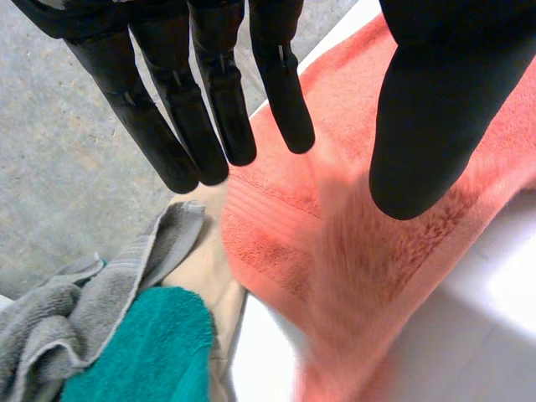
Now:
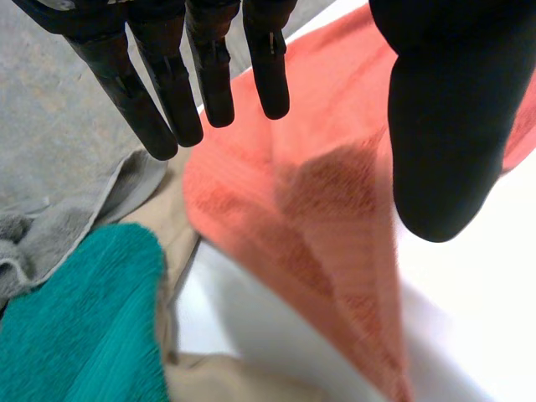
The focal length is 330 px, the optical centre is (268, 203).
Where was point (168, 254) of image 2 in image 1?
[216, 316]
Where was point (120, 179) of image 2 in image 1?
[159, 236]
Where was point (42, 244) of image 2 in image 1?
[91, 315]
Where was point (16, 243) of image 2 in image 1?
[67, 317]
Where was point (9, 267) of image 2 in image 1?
[61, 348]
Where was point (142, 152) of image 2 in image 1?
[177, 206]
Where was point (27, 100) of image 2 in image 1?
[69, 162]
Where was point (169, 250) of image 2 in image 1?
[217, 311]
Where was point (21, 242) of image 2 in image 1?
[72, 315]
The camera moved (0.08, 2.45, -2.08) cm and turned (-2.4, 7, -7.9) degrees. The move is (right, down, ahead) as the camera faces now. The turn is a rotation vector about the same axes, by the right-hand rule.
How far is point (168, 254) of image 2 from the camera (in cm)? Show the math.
Match in image 1: (216, 316)
Lens distortion: small
Without the rotation = (216, 316) rotated by (2.4, -7, 7.9) degrees = (160, 293)
Parallax in y = 293 − 254 = 39 px
Pixels from centre = 293 − 203 = 90 px
Depth = (focal length × move down − pixels from centre × move ahead) / parallax = (330 × 2.45 − 90 × (-2.08)) / 39 = (808.5 − (-187.2)) / 39 = 995.7 / 39 = 25.5 cm
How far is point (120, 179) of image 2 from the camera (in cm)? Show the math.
Match in image 1: (159, 236)
Lens distortion: small
Without the rotation = (159, 236) rotated by (2.4, -7, 7.9) degrees = (110, 205)
Parallax in y = 205 − 179 = 26 px
Pixels from centre = 205 − 203 = 2 px
Depth = (focal length × move down − pixels from centre × move ahead) / parallax = (330 × 2.45 − 2 × (-2.08)) / 26 = (808.5 − (-4.16)) / 26 = 812.66 / 26 = 31.3 cm
